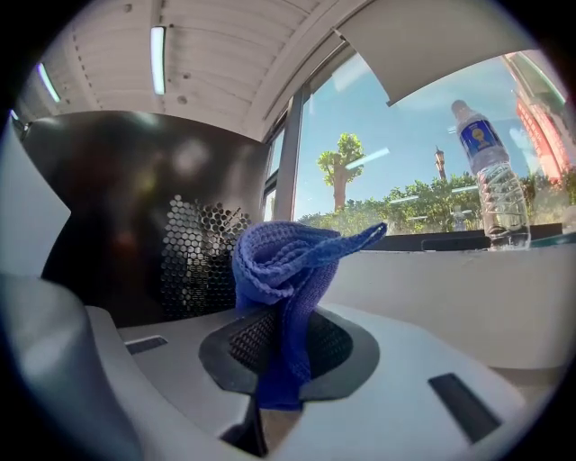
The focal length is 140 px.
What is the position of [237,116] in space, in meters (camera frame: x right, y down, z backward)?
(-1.119, -2.405, -2.199)

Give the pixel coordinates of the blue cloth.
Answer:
(286,261)

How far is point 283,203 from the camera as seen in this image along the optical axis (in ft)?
3.551

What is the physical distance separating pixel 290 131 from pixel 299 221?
892 millimetres

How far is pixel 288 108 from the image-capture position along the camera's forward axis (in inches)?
48.51

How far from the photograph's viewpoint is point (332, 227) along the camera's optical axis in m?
0.805

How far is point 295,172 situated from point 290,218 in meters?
0.411

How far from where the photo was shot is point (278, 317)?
94 mm

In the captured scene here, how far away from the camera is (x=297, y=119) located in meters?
1.164

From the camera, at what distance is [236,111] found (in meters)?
2.067

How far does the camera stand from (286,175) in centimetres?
108.5

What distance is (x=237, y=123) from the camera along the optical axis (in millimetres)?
2373

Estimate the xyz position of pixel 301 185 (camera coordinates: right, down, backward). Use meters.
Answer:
(0.082, -0.397, -1.096)
